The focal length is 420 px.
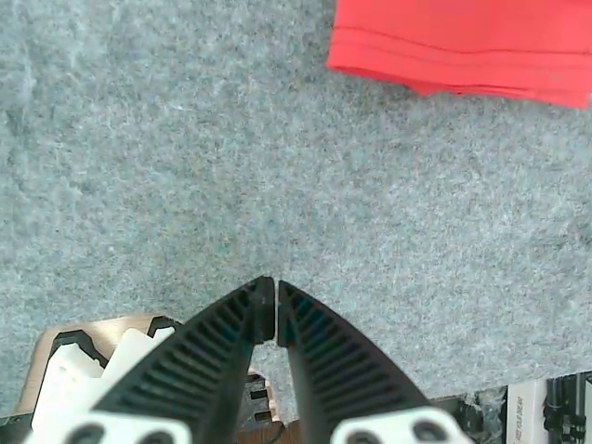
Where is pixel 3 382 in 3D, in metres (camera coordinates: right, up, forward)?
(-0.174, -0.095, 0.252)

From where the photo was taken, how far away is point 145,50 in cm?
20.5

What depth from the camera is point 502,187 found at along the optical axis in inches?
9.48

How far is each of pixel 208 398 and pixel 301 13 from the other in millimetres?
183

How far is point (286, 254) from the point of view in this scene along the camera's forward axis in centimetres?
24.2

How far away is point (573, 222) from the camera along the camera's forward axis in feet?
0.82

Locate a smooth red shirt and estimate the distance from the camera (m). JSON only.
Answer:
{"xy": [463, 41], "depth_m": 0.186}

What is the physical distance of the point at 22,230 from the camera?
0.741 feet

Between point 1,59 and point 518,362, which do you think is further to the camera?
point 518,362

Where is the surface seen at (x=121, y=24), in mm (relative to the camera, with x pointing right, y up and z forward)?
(-82, 93, 200)

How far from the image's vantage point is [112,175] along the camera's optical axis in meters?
0.22

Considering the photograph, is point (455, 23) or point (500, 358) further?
point (500, 358)

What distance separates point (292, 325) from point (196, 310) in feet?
0.49

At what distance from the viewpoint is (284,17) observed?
20.5cm

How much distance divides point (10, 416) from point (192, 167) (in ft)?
0.64

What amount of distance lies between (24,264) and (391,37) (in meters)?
0.22

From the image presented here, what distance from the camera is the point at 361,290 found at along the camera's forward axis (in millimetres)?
253

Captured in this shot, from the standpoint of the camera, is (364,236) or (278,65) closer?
(278,65)
